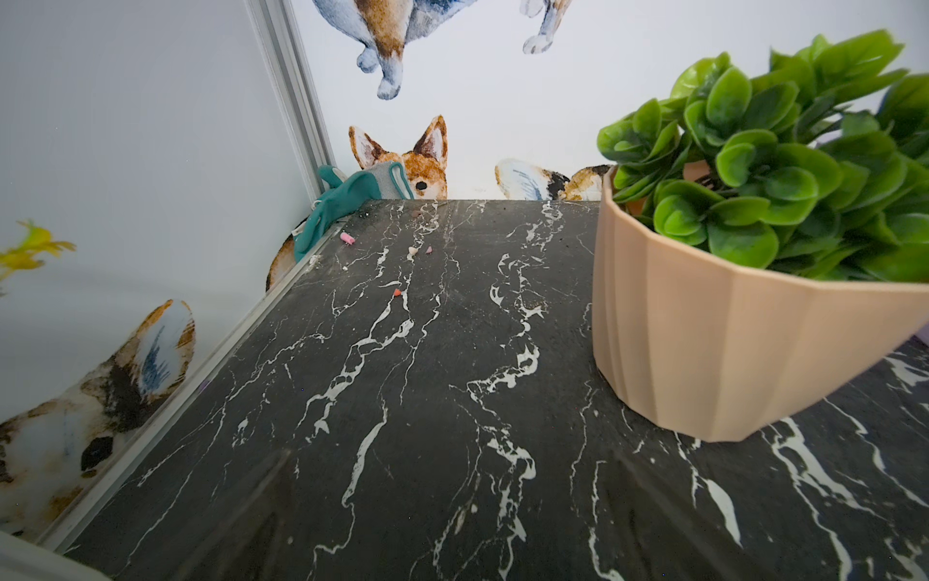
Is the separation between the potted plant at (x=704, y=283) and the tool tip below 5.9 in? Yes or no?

Yes

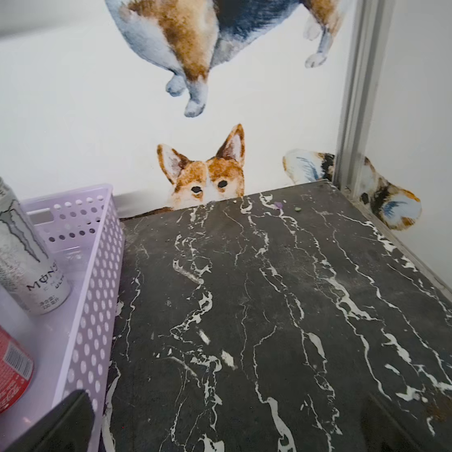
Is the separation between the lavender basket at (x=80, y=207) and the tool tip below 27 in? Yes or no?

Yes

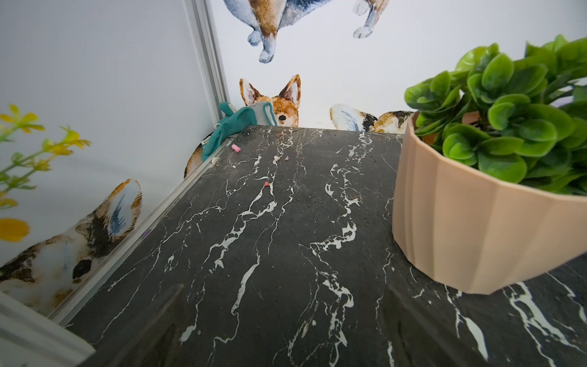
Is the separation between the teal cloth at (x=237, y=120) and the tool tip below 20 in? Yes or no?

Yes

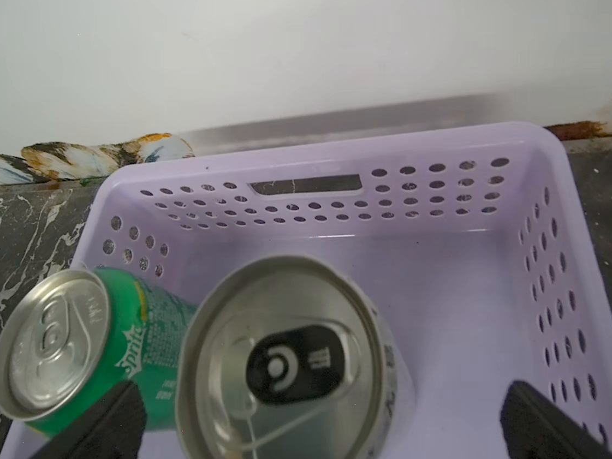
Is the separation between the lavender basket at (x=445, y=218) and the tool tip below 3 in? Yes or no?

No

